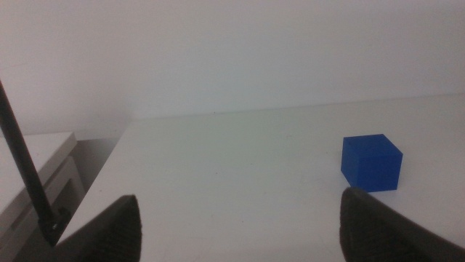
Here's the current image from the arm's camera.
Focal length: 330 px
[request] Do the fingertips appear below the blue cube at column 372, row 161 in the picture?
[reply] Yes.
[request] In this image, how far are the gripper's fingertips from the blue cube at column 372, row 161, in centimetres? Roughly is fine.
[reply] Something like 30cm.
